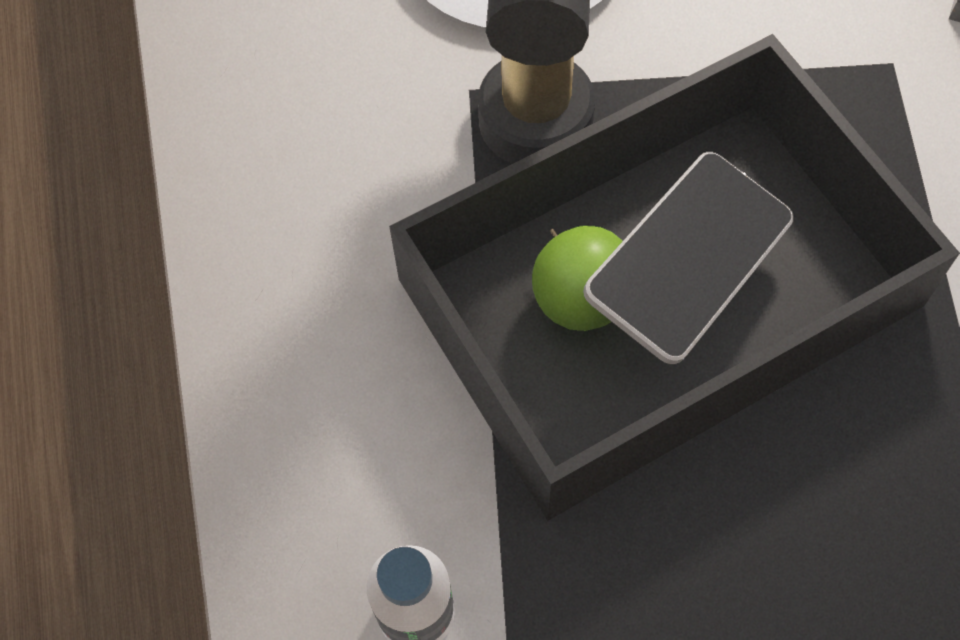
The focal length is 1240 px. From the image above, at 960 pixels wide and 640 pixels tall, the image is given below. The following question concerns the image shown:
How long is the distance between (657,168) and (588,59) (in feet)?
0.36

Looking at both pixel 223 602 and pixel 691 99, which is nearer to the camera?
pixel 223 602

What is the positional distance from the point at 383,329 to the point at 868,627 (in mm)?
364

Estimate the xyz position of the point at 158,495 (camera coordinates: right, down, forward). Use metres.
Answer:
(-0.312, 0.170, 1.206)

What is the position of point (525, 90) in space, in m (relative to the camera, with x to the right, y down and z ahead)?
(0.031, -0.156, 0.846)

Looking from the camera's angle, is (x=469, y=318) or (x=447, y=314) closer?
(x=447, y=314)

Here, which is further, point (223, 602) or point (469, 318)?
point (469, 318)

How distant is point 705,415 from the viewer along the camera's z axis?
78.0 centimetres

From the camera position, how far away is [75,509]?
2.997ft

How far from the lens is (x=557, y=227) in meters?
0.88

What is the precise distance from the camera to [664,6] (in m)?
0.96

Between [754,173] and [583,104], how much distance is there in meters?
0.13

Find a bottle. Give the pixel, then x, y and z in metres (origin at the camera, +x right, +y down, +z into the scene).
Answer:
[411, 595], at (-0.037, 0.149, 0.674)

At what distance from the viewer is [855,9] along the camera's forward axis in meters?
0.96

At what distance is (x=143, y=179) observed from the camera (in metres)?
1.48

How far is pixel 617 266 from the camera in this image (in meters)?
0.78

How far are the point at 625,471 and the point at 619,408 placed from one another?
47mm

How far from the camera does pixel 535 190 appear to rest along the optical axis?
2.778ft
